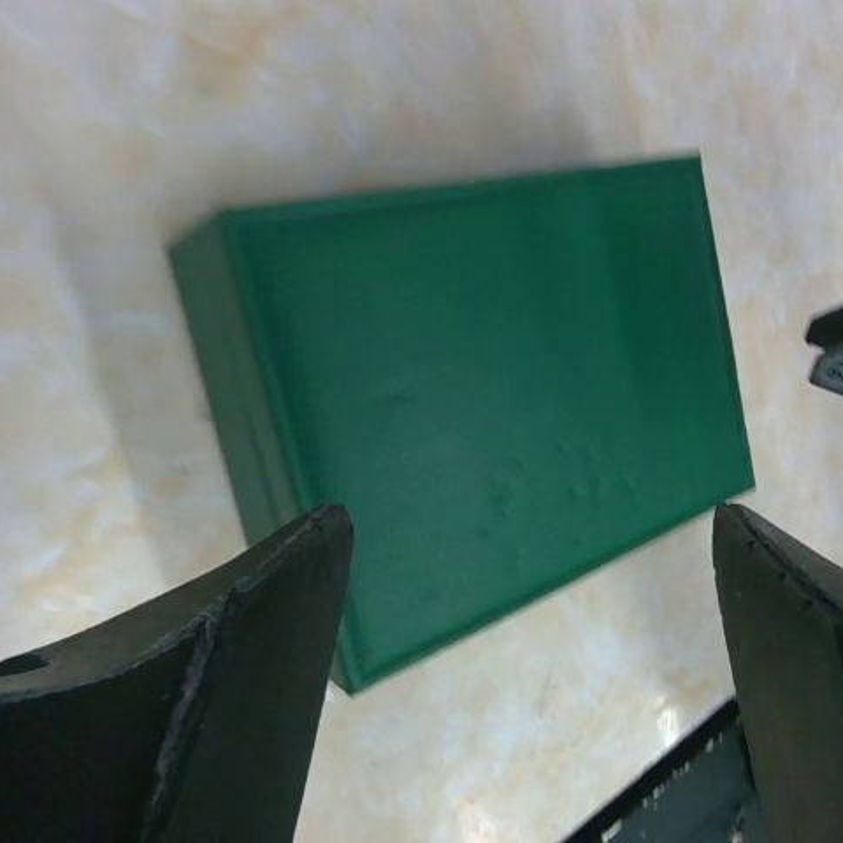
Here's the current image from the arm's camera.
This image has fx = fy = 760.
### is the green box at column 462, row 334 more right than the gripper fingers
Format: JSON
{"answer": false}

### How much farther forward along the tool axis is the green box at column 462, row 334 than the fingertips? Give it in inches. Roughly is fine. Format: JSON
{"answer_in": 5}

